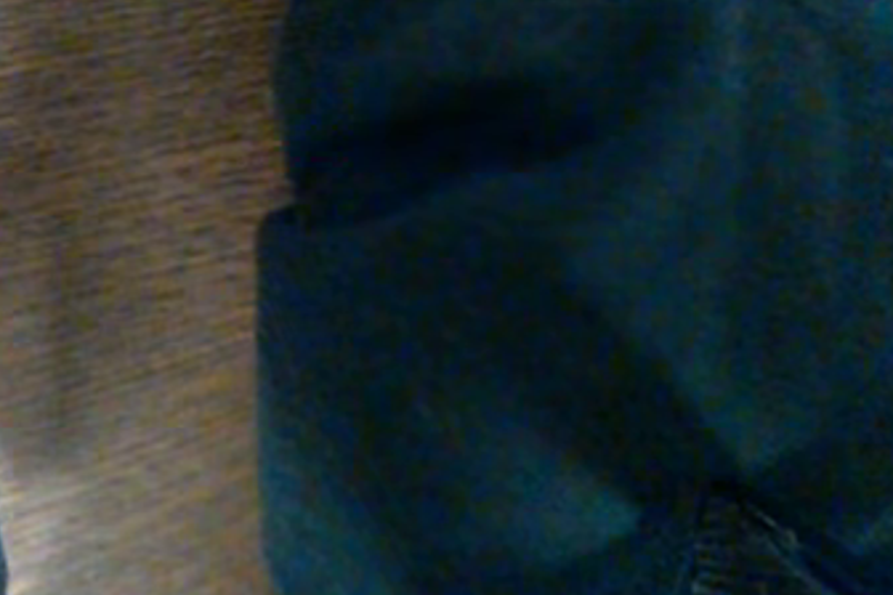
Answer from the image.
how far to the dark fabric @ column 740, row 224 from the fingertips
A rough figure will do. Something like 8 centimeters.
